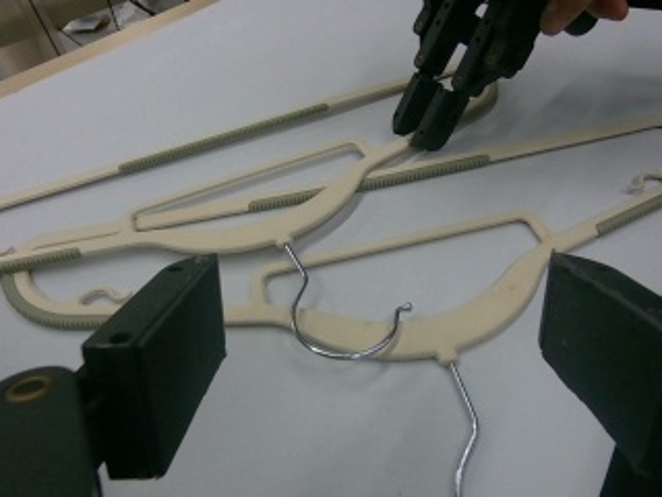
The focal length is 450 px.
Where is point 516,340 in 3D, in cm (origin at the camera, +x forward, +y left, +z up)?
(19.5, -8.2, -4.1)

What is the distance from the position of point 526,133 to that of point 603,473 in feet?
0.712

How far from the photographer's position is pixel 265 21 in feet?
1.513

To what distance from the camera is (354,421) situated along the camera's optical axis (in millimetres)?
177

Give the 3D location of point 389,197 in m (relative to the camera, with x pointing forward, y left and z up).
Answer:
(0.266, -0.035, 0.030)

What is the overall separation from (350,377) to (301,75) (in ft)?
0.915

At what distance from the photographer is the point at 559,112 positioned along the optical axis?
0.312 meters

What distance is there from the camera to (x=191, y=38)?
0.448 m

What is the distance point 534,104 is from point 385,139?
0.380 feet

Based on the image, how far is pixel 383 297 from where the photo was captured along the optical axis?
21.7 centimetres

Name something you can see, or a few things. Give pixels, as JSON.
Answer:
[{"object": "wire hooks", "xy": [342, 357]}]

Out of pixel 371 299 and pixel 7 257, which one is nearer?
pixel 371 299

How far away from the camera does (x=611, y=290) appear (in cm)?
8.0

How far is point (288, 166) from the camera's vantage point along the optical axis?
0.971ft

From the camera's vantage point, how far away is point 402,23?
439 millimetres

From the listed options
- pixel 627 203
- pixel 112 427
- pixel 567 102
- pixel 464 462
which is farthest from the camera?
pixel 567 102

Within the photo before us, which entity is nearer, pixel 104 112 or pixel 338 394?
pixel 338 394

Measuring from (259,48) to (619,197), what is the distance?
0.328 metres
